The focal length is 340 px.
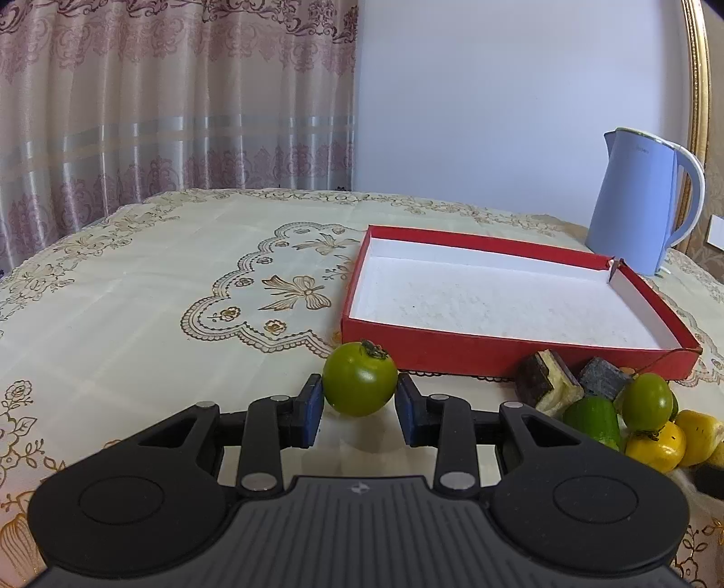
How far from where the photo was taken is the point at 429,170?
3.962ft

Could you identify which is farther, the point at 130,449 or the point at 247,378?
the point at 247,378

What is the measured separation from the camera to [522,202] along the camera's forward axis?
3.591ft

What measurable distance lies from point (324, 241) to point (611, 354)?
1.088 ft

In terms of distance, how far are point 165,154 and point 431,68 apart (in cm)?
95.5

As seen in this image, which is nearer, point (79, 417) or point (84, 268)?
point (79, 417)

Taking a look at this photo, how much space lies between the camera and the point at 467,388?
0.202m

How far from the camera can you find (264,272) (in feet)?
1.073

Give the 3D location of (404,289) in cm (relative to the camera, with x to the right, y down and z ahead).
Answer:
(4.1, -1.1, 30.9)

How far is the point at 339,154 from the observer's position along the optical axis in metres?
1.317

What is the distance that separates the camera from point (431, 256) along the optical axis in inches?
14.35

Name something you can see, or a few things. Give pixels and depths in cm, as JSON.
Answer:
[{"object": "red tray", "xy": [457, 348], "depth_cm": 19.7}, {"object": "round green fruit", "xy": [360, 379], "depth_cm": 13.6}]

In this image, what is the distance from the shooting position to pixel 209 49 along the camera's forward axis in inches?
28.54

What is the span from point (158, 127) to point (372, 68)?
855mm

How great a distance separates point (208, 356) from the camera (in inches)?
8.44

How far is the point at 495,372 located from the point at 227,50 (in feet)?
3.488

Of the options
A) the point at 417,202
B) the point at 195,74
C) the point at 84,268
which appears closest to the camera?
the point at 84,268

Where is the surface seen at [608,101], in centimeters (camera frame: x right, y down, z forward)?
(81.9, -65.4, 74.0)
